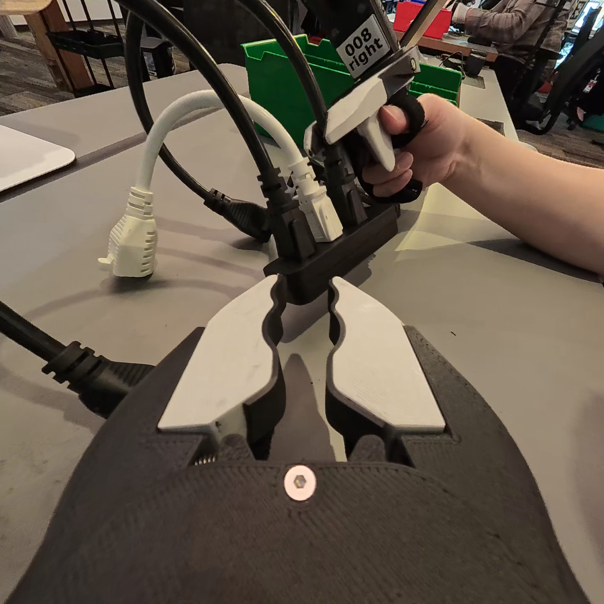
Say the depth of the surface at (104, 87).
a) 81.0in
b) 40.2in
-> a)
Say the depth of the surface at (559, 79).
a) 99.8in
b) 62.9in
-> b)
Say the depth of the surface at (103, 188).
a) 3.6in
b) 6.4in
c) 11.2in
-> c)
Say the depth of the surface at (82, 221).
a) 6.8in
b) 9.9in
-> b)
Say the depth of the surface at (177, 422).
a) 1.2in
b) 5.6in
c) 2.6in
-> c)
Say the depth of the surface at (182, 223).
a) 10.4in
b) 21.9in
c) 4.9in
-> a)
